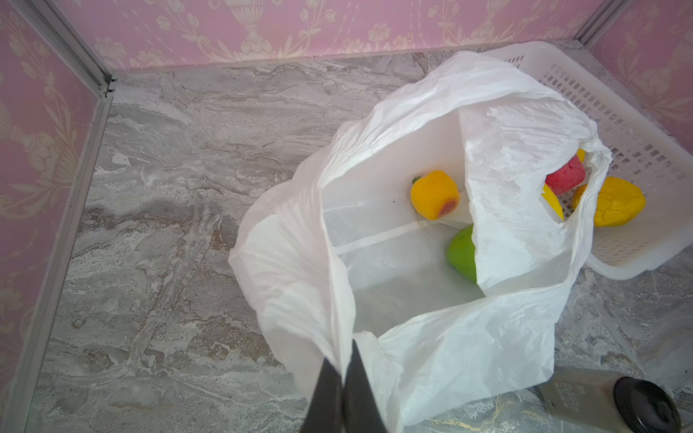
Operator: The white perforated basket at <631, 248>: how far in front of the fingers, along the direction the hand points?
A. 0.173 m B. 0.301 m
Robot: A.
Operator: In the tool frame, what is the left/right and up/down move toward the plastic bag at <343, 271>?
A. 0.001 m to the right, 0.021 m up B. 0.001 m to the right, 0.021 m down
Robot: A.
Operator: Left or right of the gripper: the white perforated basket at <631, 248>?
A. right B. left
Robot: A.
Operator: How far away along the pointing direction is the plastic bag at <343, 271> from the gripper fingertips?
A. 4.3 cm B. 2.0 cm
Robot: B.
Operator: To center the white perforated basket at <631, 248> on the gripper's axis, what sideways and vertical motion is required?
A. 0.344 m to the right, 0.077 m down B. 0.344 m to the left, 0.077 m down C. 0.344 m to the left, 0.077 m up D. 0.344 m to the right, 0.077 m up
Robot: A.
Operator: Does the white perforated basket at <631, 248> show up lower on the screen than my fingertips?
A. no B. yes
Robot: A.
